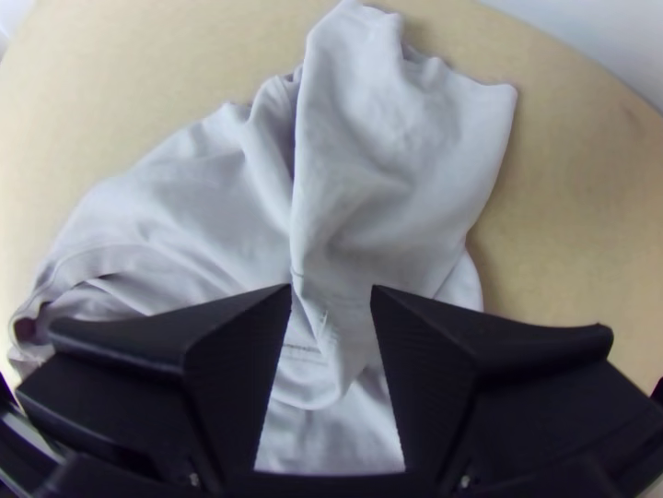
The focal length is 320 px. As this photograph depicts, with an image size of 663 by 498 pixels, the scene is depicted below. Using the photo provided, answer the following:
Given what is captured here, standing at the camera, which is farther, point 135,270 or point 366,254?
point 135,270

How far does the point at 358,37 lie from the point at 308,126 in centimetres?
8.9

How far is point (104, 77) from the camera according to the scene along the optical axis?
21.0 cm

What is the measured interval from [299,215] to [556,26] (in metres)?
0.33

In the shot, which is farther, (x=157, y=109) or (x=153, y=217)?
(x=157, y=109)

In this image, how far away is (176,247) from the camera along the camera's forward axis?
0.589 ft

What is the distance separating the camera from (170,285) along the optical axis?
0.19 meters

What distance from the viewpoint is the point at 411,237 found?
0.610 ft

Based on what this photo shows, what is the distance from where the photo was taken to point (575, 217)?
19.3 centimetres

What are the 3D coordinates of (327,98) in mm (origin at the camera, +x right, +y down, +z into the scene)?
(-3, -93, 180)

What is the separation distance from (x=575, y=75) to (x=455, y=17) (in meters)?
0.13

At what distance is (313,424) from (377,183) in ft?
0.54

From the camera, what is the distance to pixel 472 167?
0.19 metres

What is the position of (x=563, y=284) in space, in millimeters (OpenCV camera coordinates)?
(175, 33, 193)

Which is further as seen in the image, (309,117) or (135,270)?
(135,270)

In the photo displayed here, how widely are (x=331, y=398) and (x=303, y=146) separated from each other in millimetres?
140

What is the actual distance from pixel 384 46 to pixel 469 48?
8.1 cm

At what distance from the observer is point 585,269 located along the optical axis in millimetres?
192

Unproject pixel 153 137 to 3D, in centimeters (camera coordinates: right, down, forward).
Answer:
(-13.9, -8.2, 20.6)

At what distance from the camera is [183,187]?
17.3 cm

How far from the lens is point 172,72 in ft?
0.68
